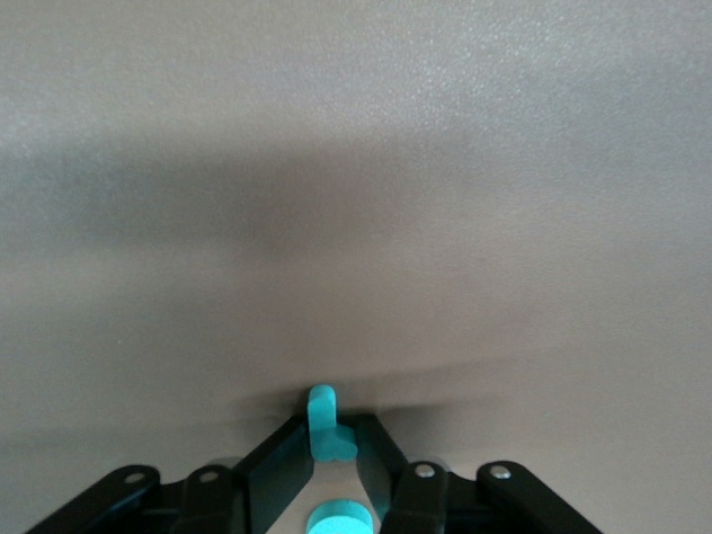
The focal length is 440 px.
Between point 441,454 and point 88,420, how far is it?
A. 21.0 in B. 4.7 in C. 10.0 in
B
How far off is point 607,423 from whoever took this picture?
A. 6.0 in B. 19.5 in C. 8.9 in D. 13.2 in
A
What's the 3D distance point 158,28 to point 604,395?
A. 2.2 in B. 7.0 in C. 12.3 in D. 3.9 in
B
Find the distance between point 62,255 and point 270,65.
A. 6.8 in B. 3.2 in
B
Tell me the distance from the camera to point 62,255.
A. 3.4 in B. 5.0 in
B
